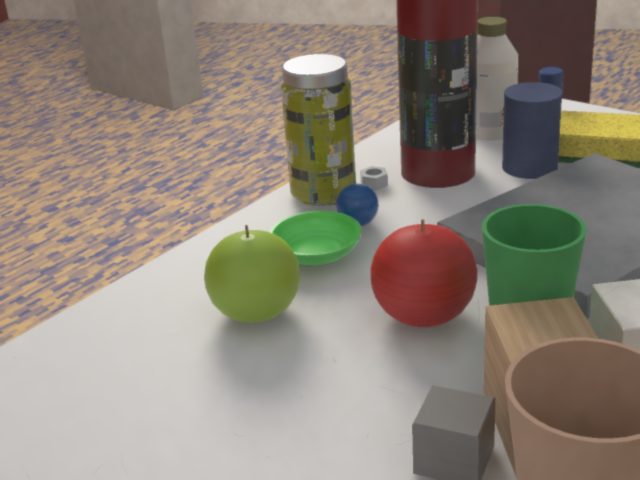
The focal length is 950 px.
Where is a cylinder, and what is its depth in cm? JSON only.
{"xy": [531, 129], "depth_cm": 92.3}
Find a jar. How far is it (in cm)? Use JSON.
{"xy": [318, 128], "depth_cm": 88.0}
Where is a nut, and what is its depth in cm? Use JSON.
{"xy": [374, 177], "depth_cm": 94.3}
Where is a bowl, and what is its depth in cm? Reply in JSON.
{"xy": [319, 235], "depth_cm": 86.2}
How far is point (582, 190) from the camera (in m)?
0.87
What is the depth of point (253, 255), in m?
0.72
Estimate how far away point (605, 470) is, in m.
0.47
